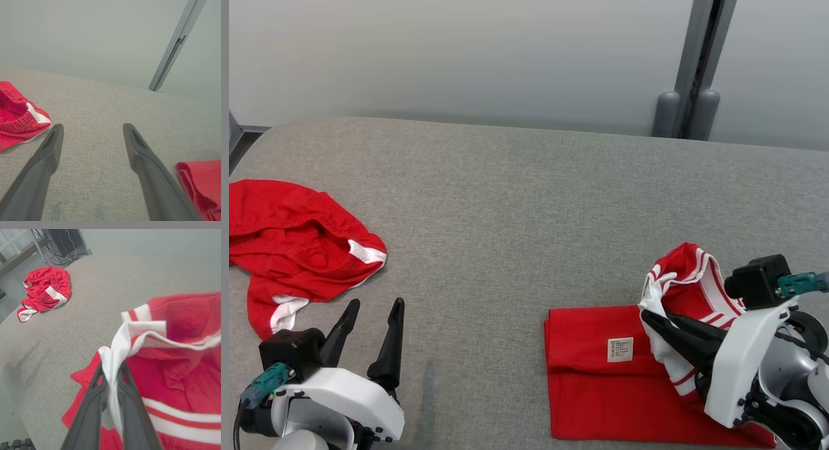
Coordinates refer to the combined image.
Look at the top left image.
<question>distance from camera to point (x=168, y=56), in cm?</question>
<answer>72.2</answer>
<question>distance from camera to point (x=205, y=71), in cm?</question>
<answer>78.5</answer>
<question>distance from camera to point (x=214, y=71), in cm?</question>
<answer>78.8</answer>
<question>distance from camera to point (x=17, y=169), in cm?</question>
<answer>18.5</answer>
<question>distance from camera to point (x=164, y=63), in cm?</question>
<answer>74.0</answer>
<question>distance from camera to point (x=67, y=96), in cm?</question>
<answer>33.2</answer>
